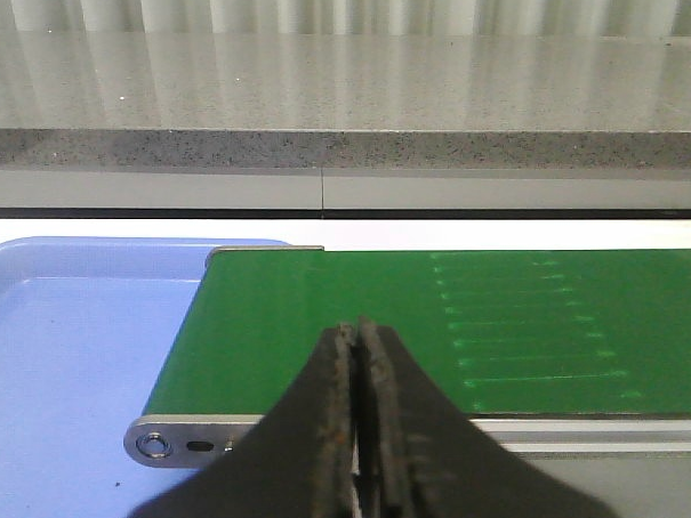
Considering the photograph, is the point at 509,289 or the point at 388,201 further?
the point at 388,201

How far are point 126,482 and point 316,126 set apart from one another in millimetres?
352

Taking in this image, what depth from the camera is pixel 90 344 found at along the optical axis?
402mm

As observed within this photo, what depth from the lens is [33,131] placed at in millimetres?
531

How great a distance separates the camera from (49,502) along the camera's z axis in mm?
296

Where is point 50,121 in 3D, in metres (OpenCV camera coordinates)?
(-0.286, -0.134, 0.548)

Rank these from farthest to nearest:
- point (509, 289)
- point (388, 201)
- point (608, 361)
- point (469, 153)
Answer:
1. point (388, 201)
2. point (469, 153)
3. point (509, 289)
4. point (608, 361)

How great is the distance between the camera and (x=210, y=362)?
287mm

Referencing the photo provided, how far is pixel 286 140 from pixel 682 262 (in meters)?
0.34

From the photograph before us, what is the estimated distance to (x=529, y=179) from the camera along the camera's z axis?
558 millimetres

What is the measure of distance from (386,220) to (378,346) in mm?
468

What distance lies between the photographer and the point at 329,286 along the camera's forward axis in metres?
0.35

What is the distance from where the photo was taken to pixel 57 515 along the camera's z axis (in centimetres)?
29.0

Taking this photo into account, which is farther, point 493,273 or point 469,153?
point 469,153

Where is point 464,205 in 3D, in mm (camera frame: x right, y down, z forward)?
(124, -55, 579)

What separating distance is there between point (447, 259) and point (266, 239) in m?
0.22

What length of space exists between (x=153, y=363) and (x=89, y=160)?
0.26 metres

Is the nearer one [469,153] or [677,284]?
[677,284]

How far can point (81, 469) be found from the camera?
312 mm

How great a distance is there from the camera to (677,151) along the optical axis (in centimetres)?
54.1

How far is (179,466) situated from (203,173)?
35.5 cm

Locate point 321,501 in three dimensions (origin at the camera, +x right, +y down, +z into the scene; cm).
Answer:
(-0.3, 2.6, 6.1)

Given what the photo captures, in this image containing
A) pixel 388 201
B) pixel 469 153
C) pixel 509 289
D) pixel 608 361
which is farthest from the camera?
pixel 388 201
